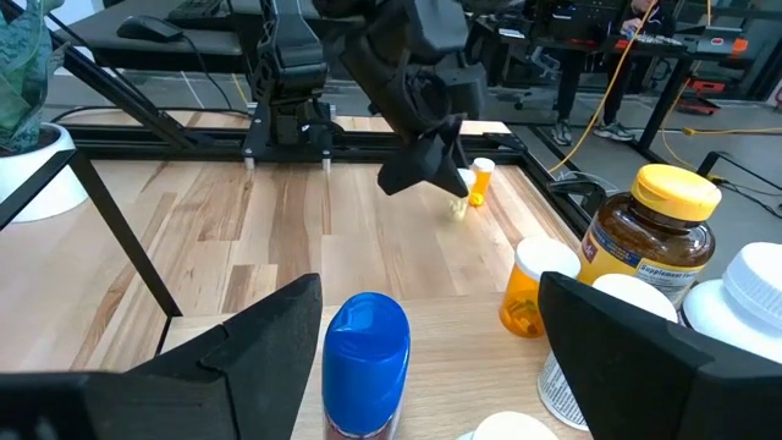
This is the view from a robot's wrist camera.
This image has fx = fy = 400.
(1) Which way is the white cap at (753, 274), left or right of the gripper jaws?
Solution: Right
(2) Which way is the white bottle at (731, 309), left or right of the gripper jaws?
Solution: Right
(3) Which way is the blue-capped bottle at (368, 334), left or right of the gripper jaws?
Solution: Left
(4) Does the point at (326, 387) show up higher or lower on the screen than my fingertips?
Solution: Lower
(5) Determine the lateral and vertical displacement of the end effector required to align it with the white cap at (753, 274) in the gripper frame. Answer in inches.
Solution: Right by 6.3 in / down by 1.4 in
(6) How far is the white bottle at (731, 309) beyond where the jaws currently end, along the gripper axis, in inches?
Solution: About 3.0 in
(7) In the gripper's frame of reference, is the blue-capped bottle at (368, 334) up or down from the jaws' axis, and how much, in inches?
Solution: Down by 2.3 in
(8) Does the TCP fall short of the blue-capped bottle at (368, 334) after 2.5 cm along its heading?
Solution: Yes
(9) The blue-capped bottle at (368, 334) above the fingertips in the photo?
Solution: No
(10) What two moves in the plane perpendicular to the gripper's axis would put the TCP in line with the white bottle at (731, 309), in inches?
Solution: Right by 6.2 in / down by 2.2 in
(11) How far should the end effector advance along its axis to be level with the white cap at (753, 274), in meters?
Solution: About 0.072 m
